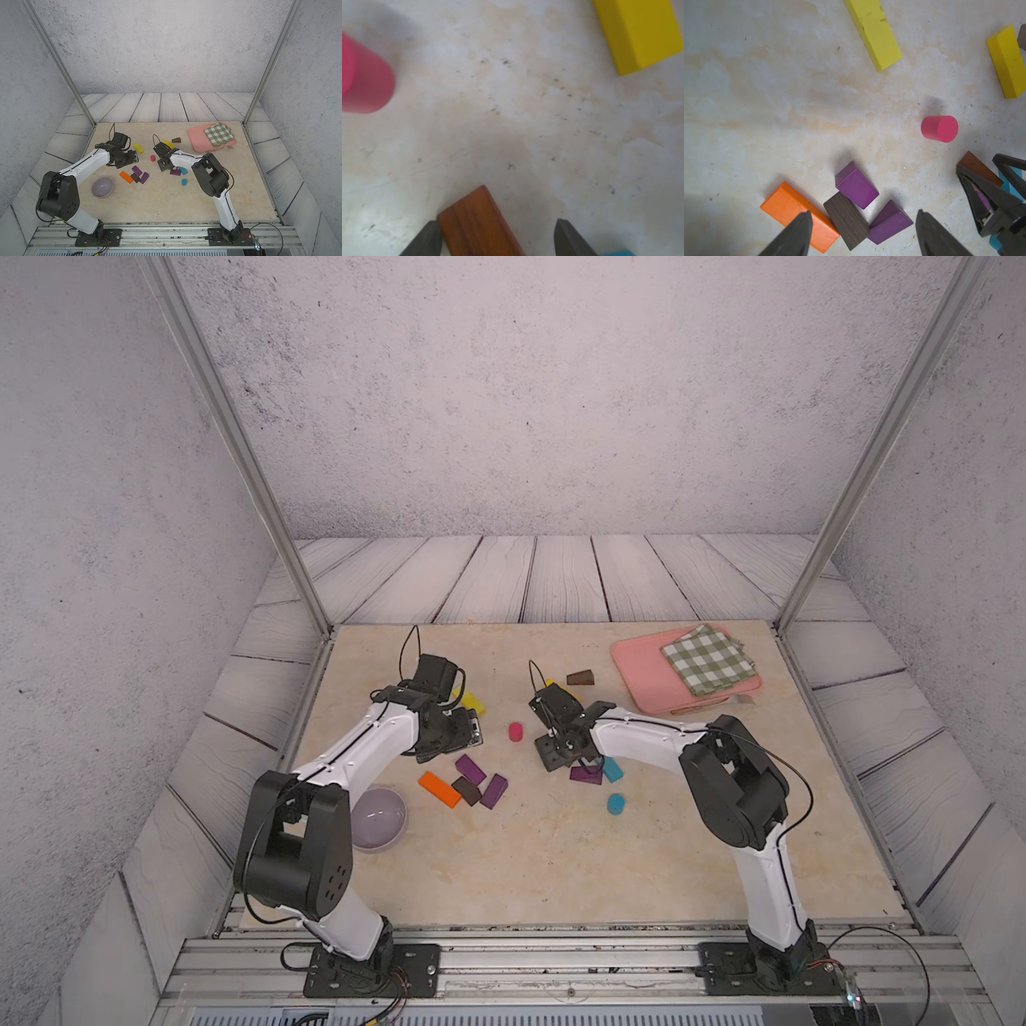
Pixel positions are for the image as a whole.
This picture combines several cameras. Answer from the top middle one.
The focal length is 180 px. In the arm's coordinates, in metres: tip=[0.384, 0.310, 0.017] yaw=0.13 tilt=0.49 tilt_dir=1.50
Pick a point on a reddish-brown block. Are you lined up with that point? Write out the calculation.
Reddish-brown block: pixel (468, 218)
Where the gripper would land: (500, 220)
Offset right in the picture ≈ -0.016 m
Offset up in the picture ≈ 0.008 m
Picture right, in the arm's axes = (cos(yaw), sin(yaw)) = (cos(0.13), sin(0.13)) = (0.992, 0.130)
Picture up, in the arm's axes = (-sin(yaw), cos(yaw)) = (-0.130, 0.992)
Move = offset right · picture right + offset up · picture up = -0.016 · (0.992, 0.130) + 0.008 · (-0.130, 0.992) = (-0.017, 0.006) m
Target = tip + move = (0.384, 0.310) + (-0.017, 0.006) = (0.367, 0.316) m
Distance to move = √((-0.017)² + 0.006²) = 0.018 m
Lined up (within 0.02 m)? 0.018 < 0.02, so yes
